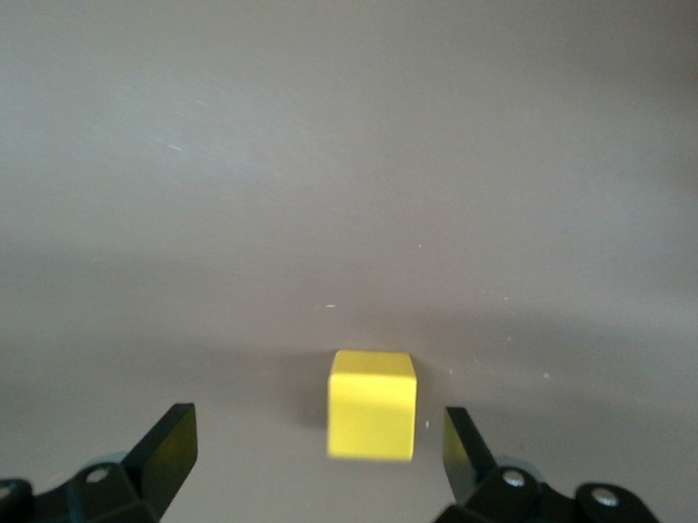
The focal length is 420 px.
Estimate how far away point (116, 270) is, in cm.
29.6
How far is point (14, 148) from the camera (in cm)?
29.3
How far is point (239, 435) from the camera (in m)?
0.30
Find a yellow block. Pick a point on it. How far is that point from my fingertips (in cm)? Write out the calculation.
Where the fingertips would meet: pixel (323, 416), depth ≈ 16.4 cm
Yellow block: pixel (372, 387), depth ≈ 24.4 cm
Forward = object depth - fingertip depth = 24.4 - 16.4 = 8.0 cm
Right of the fingertips ≈ 2.3 cm
Down from the fingertips ≈ 1.2 cm
Distance = sqrt(forward^2 + right^2 + down^2) = sqrt(8.0^2 + 2.3^2 + 1.2^2) = 8.4 cm
